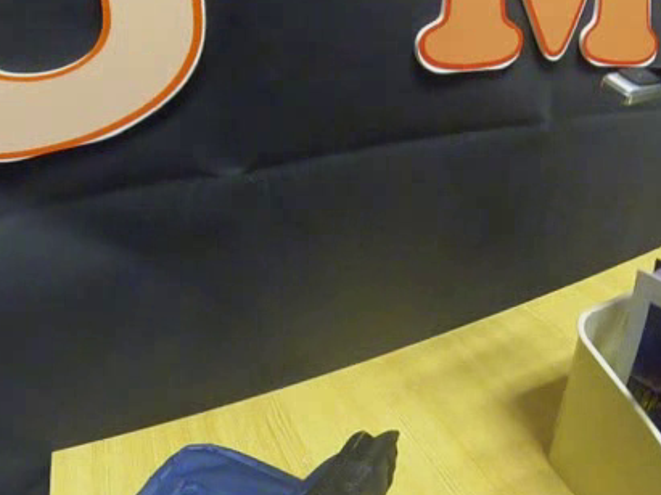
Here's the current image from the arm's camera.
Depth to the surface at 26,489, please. 497 millimetres
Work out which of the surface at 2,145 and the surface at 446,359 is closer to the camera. the surface at 2,145
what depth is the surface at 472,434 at 530 millimetres
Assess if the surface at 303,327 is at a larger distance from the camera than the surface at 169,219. yes
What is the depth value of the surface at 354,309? 597 millimetres
